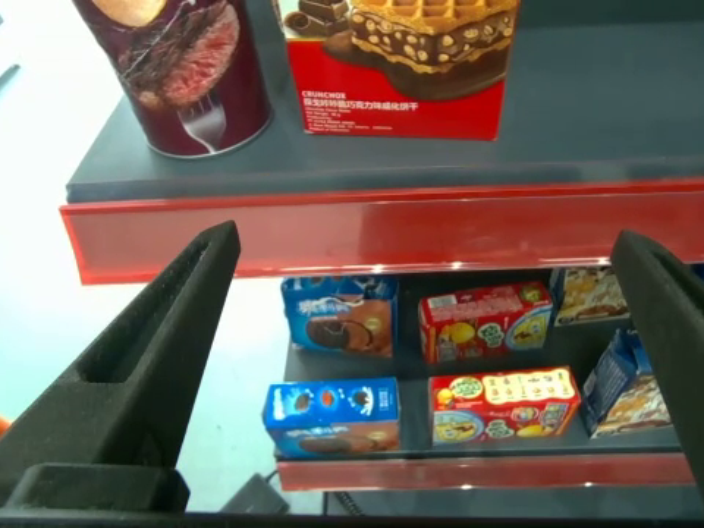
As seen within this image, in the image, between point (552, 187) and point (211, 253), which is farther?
point (552, 187)

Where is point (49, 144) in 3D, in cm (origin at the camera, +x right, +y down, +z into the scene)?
(-114.5, -45.3, 191.1)

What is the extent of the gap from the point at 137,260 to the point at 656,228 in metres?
0.246

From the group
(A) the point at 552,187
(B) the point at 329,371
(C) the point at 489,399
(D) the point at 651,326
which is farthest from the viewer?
(B) the point at 329,371

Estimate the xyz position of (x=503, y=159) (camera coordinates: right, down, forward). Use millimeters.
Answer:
(70, -48, 218)

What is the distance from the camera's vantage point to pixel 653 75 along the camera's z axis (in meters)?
0.250

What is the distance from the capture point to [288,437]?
0.501 metres

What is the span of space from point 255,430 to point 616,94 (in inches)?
41.46

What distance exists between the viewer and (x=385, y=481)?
0.541 meters

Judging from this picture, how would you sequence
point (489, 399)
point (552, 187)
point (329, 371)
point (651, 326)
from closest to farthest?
point (651, 326)
point (552, 187)
point (489, 399)
point (329, 371)

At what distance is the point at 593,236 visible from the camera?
218mm

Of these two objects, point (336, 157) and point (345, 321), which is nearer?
point (336, 157)

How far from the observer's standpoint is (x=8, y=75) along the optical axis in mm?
2232

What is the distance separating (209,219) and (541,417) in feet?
1.360

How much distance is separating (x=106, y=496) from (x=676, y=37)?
0.350 meters

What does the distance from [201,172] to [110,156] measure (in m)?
0.052

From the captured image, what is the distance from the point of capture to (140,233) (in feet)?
0.767

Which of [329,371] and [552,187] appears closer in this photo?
[552,187]

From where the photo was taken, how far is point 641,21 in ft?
0.942

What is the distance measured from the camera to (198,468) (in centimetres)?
107.9

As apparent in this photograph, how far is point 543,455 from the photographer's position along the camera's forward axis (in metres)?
0.513

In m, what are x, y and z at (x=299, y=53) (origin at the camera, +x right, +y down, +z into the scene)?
(-0.022, -0.091, 0.210)

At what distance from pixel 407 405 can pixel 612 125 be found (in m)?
0.410
